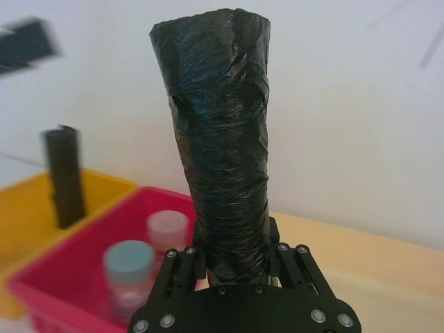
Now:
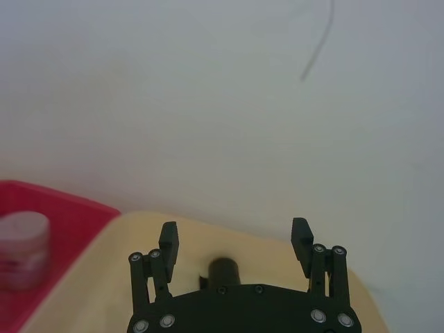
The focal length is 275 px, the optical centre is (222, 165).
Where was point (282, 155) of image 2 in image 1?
[401, 148]
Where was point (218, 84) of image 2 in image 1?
[327, 83]
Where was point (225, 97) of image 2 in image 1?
[334, 95]
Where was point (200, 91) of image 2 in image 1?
[309, 92]
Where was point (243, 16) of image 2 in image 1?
[352, 13]
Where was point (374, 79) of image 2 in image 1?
out of view
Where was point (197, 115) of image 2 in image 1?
[306, 116]
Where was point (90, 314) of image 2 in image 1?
hidden
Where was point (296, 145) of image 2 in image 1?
[417, 136]
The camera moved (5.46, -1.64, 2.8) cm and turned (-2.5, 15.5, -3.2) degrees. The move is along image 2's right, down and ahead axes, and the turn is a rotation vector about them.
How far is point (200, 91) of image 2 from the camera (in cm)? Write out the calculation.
Match in image 1: (309, 92)
Lens distortion: small
Corrected for the turn = (309, 92) rotated by (2.5, -15.5, 3.2) degrees = (237, 86)
Shift in x = 237 - 200 = 37 px
Pixels from centre = 237 - 222 = 15 px
Depth = (focal length * move right - pixels from centre * move ahead) / shift = (275 * 5.46 - 15 * 2.8) / 37 = (1501.5 - 42) / 37 = 1459.5 / 37 = 39.4 cm
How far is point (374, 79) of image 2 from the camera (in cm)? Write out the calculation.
Match in image 1: out of view, so can't triangulate
Estimated depth ≈ 37.3 cm
